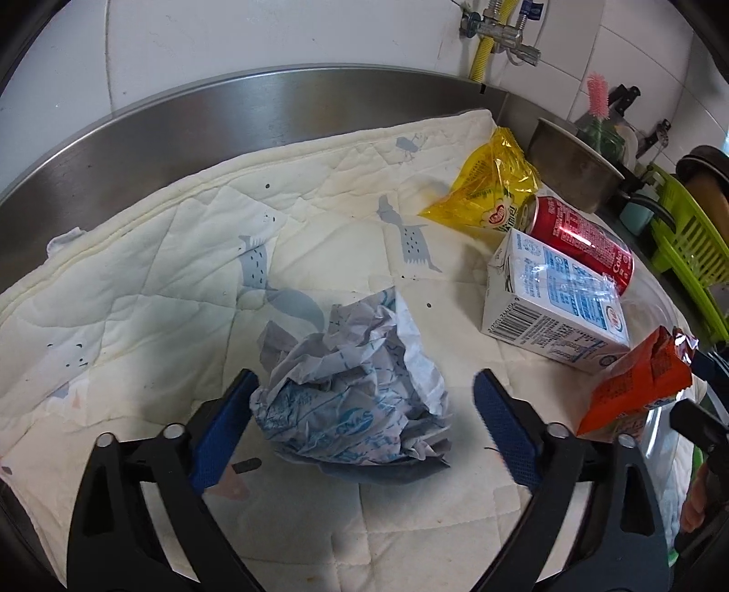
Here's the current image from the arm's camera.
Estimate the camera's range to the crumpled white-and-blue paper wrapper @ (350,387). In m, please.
Around 0.078 metres.
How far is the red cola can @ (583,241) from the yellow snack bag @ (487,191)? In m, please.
Around 0.084 metres.
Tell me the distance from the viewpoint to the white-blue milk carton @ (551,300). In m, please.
Around 0.133 metres.
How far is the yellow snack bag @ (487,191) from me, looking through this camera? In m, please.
Around 0.185 metres.
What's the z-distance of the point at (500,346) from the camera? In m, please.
Around 0.159 metres.
